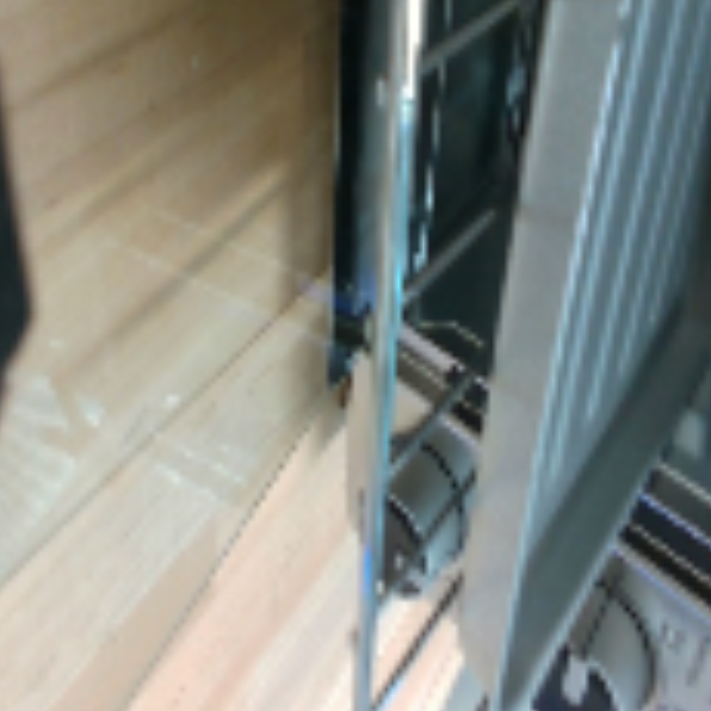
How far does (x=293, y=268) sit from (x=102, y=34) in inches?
4.11

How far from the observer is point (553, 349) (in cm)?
12.5

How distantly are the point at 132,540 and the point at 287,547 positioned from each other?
0.333ft

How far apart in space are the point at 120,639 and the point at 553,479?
0.140m

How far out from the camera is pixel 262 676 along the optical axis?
0.338 meters

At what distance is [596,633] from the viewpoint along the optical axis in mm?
235

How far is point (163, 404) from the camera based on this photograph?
225mm

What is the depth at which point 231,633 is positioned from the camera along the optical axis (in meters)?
0.304

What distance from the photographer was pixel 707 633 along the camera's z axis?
22.9 centimetres

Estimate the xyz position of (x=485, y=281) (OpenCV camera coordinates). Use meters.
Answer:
(0.046, -0.020, 0.274)

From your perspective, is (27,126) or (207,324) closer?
(27,126)

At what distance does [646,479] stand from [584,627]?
0.040m

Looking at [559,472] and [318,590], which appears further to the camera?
[318,590]

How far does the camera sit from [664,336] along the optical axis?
0.828 ft

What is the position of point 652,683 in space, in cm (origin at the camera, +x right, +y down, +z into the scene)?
(9.3, 7.7, 24.4)

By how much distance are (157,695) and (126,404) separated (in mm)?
99

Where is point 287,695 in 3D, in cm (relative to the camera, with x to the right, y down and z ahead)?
(-3.3, 12.2, 36.7)

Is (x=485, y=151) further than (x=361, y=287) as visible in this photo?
Yes

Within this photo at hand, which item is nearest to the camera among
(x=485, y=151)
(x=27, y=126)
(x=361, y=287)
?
(x=27, y=126)

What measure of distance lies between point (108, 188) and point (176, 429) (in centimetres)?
6.9

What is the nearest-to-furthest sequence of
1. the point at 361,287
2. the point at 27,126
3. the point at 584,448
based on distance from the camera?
the point at 27,126 → the point at 584,448 → the point at 361,287

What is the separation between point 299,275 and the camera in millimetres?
267

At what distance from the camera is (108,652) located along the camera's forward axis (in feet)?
0.780
